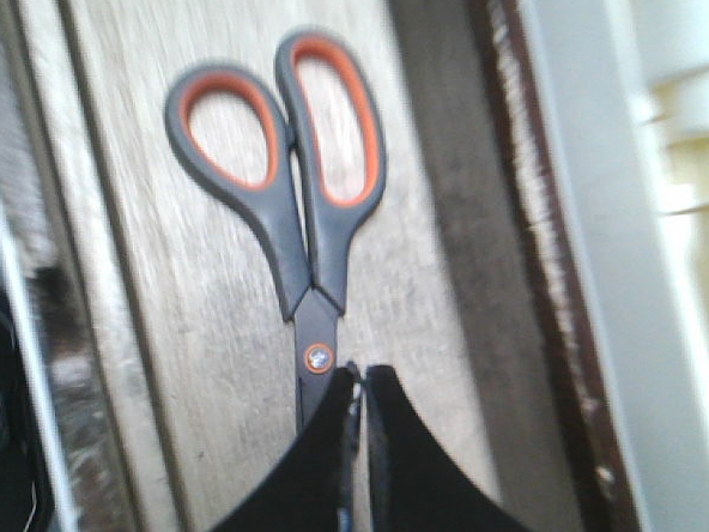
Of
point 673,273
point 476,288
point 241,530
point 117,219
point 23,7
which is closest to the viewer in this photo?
point 241,530

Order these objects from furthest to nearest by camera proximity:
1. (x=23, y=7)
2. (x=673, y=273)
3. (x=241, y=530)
(x=23, y=7), (x=673, y=273), (x=241, y=530)

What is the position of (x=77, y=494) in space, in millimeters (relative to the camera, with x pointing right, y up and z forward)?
(-65, -53, 141)

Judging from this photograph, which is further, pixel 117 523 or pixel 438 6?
pixel 438 6

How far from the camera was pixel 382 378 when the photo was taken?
10.7 cm

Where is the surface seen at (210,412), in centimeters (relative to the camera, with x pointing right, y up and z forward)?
(-4.9, -5.0, 20.4)

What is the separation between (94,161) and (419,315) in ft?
0.414

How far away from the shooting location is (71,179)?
160mm

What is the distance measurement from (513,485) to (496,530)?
0.181 m

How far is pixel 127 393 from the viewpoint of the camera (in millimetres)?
162

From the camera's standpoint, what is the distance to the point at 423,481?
0.076 m

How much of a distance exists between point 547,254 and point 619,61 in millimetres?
50

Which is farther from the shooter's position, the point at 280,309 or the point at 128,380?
the point at 280,309

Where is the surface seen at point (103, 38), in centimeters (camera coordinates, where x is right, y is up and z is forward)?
(-8.8, 7.9, 20.6)

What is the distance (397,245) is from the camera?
23.0 cm

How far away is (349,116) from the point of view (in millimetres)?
232

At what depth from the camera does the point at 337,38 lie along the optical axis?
0.737 feet

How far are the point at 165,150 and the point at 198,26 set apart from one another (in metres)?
0.049

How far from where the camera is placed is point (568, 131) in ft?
0.493

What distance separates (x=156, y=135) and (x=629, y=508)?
0.612 feet

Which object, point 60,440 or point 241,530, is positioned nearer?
point 241,530

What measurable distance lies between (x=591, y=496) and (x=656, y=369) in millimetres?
43

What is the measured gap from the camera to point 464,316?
0.234 m
